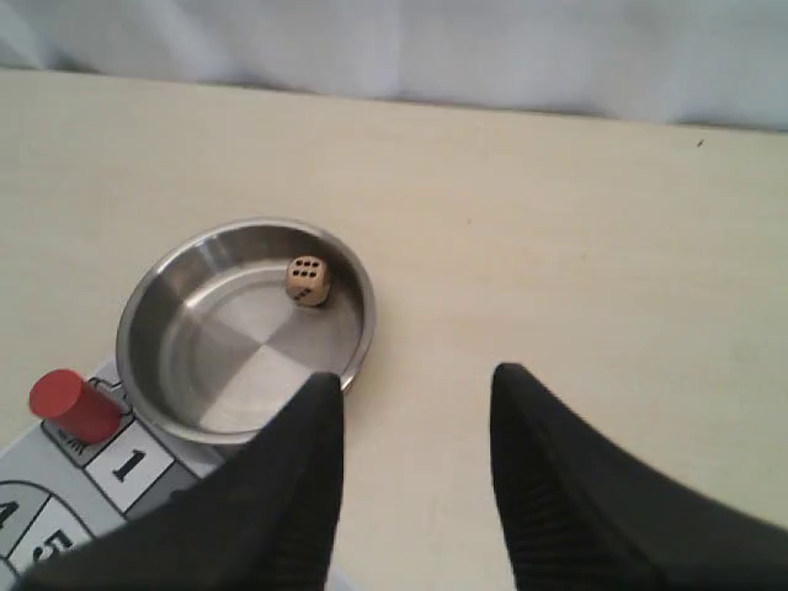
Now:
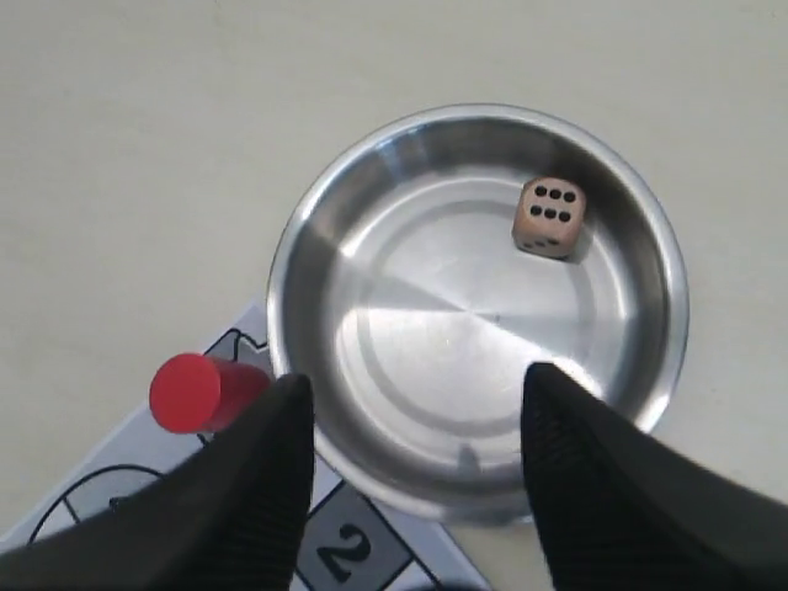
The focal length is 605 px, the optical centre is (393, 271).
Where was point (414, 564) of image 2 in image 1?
hidden
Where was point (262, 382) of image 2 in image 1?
[113, 407]
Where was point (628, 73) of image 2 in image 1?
[358, 210]
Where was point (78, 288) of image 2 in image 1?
out of view
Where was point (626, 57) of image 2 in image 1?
[357, 202]
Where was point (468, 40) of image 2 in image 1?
[265, 197]
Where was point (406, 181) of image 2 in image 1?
[221, 270]
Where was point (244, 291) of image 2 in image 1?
[104, 353]
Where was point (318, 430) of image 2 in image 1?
[149, 405]
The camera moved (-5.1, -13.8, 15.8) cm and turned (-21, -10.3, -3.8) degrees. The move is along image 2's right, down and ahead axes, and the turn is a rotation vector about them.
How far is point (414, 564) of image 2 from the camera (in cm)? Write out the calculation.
Same point in image 1: hidden, so can't triangulate
Depth by eye ~ 27.5 cm
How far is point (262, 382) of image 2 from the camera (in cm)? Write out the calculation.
Same point in image 1: (113, 407)
Lens distortion: small
Without the rotation = (113, 407) rotated by (21, 10.3, 3.8) degrees = (238, 166)
Disparity in y = 166 - 382 = -216 px
Pixels from centre = 166 - 271 = -105 px
Depth = (focal length * move down - pixels from centre * move ahead) / disparity = (605 * (-13.8) - (-105) * 15.8) / (-216) = (-8349 - (-1659)) / (-216) = -6690 / (-216) = 31.0 cm
